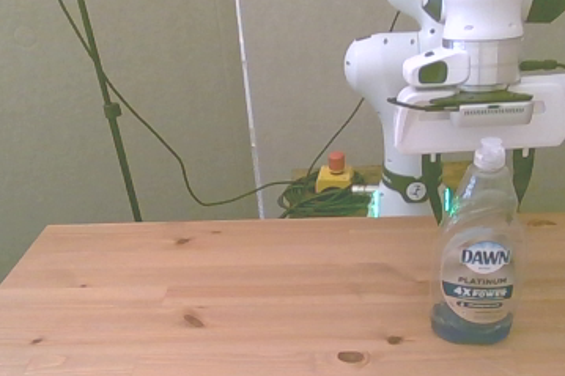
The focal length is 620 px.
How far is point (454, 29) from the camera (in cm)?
65.7
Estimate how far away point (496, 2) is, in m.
0.624
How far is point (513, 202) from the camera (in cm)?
75.4
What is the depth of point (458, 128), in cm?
70.8
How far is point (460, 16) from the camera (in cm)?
64.5
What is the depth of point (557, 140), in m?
0.711
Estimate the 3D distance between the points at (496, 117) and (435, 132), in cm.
7.0
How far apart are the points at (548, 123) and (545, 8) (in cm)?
13.4
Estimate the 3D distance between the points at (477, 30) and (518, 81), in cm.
7.8
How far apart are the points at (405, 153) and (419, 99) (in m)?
0.065
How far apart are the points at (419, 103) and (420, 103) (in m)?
0.002
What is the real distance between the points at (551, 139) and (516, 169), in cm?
5.1
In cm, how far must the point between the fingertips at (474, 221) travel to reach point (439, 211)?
5.0
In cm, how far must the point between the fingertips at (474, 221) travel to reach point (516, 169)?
8.3
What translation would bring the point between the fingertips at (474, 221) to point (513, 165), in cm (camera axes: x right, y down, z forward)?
3.5, -6.2, -4.5
